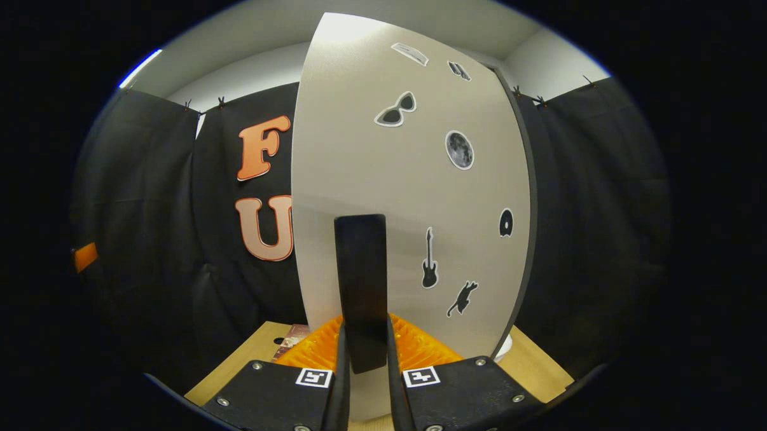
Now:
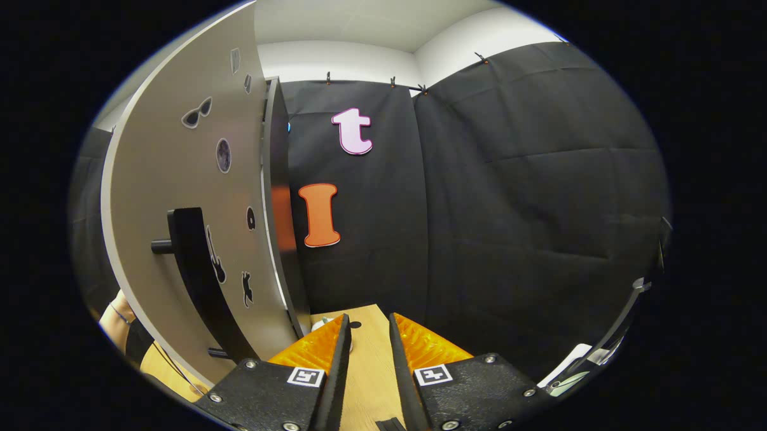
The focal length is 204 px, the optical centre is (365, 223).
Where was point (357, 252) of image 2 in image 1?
hidden
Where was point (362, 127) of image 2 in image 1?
hidden
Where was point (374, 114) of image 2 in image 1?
hidden
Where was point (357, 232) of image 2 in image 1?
hidden
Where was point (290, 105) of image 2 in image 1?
hidden
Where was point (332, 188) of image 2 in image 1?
hidden
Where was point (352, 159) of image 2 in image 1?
hidden
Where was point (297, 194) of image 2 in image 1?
hidden
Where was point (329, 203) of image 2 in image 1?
hidden
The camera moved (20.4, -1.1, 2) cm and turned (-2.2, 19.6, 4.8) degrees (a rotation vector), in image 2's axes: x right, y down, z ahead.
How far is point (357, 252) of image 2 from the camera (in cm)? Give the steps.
In image 1: hidden, so can't triangulate
Estimated depth ≈ 88.7 cm
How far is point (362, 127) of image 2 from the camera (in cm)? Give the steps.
In image 1: hidden, so can't triangulate
Estimated depth ≈ 84.3 cm
